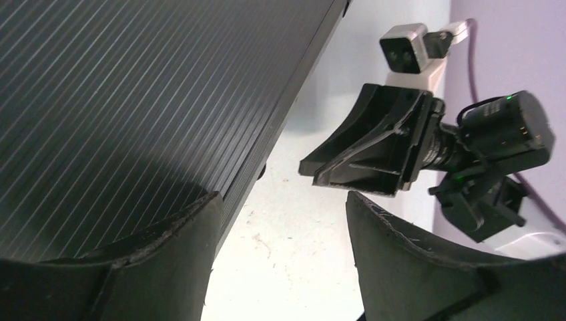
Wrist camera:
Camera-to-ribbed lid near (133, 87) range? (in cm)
11.7 cm
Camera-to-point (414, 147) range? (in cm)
25.8 cm
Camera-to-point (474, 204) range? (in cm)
29.7 cm
